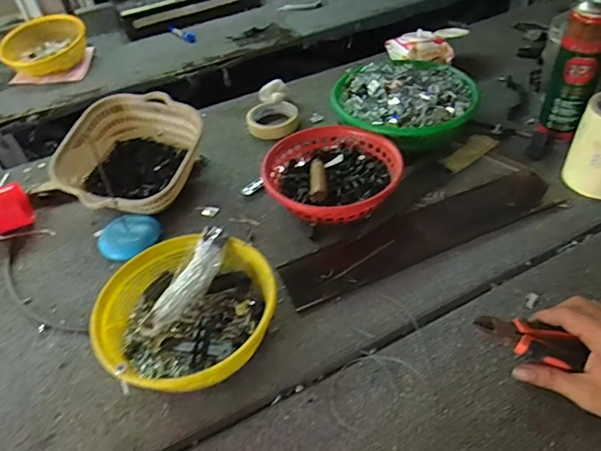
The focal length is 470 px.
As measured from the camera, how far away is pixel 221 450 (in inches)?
18.00

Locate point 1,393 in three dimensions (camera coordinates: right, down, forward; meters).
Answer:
(-0.331, 0.186, 0.517)

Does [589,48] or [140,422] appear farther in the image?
[589,48]

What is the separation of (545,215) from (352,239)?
0.269 meters

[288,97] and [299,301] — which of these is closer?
[299,301]

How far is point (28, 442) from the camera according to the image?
1.569 feet

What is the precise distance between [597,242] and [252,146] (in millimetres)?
557

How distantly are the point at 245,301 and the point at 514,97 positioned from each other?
2.163ft

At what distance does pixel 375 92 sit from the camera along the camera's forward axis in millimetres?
779

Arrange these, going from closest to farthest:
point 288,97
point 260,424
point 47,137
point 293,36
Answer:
point 260,424, point 288,97, point 293,36, point 47,137

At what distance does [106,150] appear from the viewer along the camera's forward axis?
781 mm

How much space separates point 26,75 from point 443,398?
150.8 cm

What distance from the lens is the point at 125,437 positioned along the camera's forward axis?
0.474 metres

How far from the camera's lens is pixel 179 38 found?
156.5 centimetres

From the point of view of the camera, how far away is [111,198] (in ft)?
2.088

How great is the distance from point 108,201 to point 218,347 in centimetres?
27.5

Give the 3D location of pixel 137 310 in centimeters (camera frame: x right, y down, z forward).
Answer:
(-19.3, 10.1, 55.3)

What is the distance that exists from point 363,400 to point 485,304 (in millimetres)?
189

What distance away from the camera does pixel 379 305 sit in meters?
0.554

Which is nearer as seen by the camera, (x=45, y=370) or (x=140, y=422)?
(x=140, y=422)

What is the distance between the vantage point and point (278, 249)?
2.102ft

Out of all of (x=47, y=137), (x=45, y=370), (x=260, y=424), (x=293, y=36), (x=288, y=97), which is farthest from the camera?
(x=47, y=137)

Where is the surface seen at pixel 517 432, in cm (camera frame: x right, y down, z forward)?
(20.8, 19.8, 44.8)
